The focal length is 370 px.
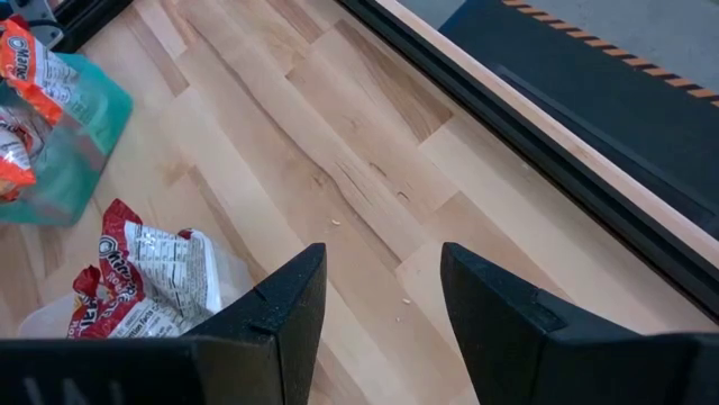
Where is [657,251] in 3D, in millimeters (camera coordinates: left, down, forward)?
(-197, 32, 238)

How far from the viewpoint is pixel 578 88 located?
111.9 cm

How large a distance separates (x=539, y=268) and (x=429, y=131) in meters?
0.142

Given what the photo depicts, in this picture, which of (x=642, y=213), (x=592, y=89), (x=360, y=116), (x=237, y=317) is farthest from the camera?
(x=592, y=89)

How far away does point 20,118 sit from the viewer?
0.364m

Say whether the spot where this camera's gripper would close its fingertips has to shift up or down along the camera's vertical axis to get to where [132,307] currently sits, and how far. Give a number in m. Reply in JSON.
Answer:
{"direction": "down", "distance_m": 0.048}

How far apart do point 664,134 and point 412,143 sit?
106.4cm

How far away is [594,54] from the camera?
1139mm

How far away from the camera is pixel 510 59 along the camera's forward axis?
1.218 meters

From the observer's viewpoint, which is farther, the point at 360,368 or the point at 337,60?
the point at 337,60

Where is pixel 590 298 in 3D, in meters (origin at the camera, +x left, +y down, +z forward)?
(-0.160, 0.067, 0.251)

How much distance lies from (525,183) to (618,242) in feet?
0.244

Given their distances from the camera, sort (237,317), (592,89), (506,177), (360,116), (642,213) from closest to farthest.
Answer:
(237,317), (642,213), (506,177), (360,116), (592,89)

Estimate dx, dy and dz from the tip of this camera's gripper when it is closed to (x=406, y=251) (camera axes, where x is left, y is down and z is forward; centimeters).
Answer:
(-2.8, 2.1, 18.7)

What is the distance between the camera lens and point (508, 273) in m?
0.084

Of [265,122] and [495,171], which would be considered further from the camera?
[265,122]

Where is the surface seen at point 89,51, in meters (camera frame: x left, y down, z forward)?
(0.375, -0.210, 0.503)

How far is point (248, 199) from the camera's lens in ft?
1.159

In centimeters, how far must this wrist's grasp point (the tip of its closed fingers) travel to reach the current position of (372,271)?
19.4

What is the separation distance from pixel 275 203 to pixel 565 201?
0.801 feet

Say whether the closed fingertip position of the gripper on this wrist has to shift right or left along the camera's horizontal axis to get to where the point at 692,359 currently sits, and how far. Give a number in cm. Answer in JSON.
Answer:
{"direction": "right", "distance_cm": 2.4}

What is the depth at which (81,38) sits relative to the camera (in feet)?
1.674

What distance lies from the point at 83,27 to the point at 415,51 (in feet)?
1.582

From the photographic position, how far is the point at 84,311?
240 millimetres

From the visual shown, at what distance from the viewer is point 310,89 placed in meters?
0.372

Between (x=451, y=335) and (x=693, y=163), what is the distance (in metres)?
1.097

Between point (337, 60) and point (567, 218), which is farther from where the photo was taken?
point (337, 60)
